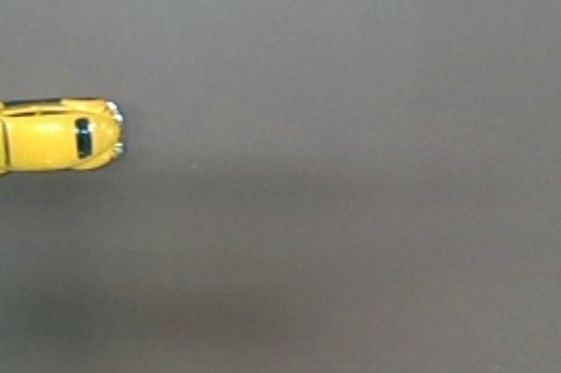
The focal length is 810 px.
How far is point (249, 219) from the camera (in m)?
0.554
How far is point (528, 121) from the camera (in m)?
0.537
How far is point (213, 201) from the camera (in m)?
0.551
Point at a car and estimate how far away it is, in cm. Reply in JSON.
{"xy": [40, 138], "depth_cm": 50.9}
